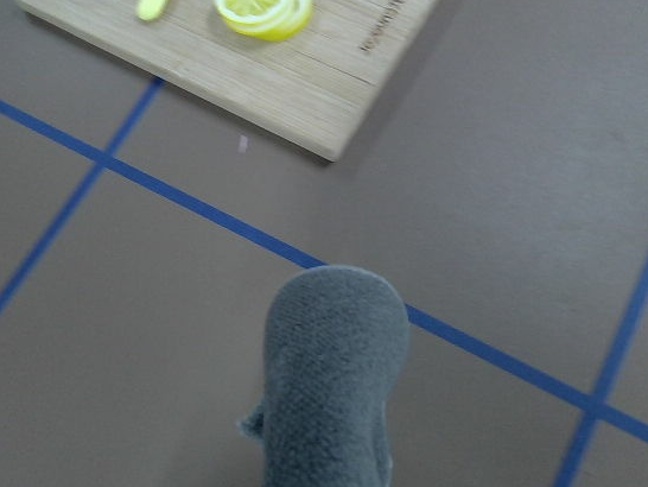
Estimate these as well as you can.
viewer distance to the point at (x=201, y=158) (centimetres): 42
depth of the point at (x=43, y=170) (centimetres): 43
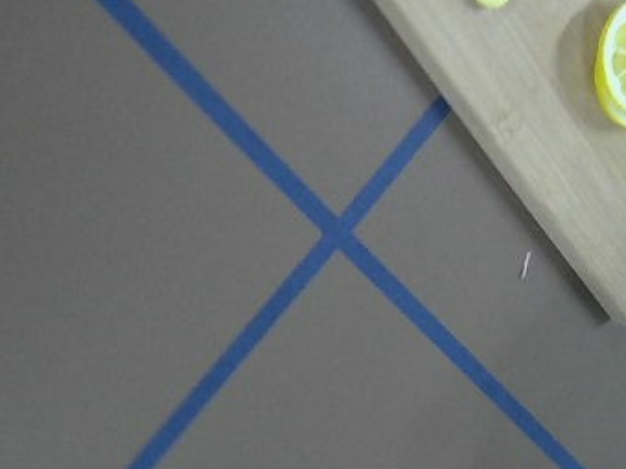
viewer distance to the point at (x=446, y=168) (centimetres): 42
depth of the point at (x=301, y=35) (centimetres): 38
